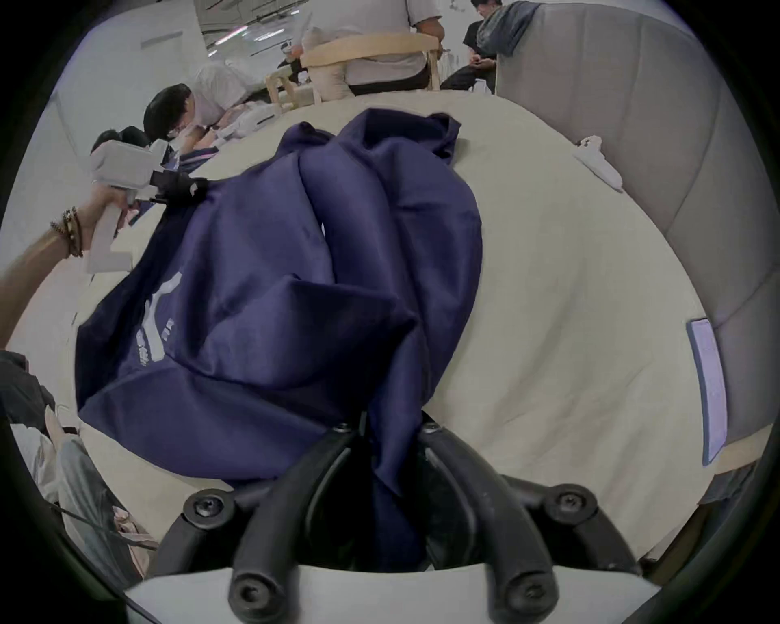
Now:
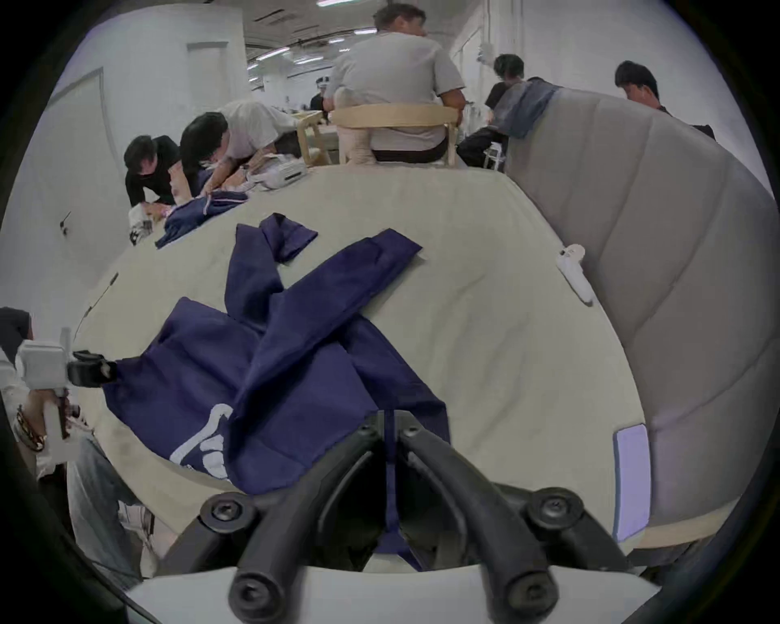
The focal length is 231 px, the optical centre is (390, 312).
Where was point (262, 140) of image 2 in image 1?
[230, 98]
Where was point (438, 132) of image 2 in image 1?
[418, 59]
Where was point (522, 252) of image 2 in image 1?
[535, 143]
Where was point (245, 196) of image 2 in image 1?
[216, 149]
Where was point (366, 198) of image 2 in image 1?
[347, 115]
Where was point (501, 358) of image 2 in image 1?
[548, 227]
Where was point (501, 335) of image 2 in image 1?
[540, 205]
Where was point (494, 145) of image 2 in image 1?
[479, 81]
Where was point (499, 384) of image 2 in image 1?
[558, 256]
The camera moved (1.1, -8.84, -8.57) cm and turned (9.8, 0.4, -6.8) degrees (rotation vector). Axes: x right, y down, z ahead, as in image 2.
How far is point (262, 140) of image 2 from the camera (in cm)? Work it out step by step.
Match in image 1: (230, 98)
Lens distortion: too large to triangulate
Depth ≈ 76.3 cm
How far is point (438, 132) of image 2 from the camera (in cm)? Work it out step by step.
Match in image 1: (418, 59)
Lens distortion: too large to triangulate
Depth ≈ 73.5 cm
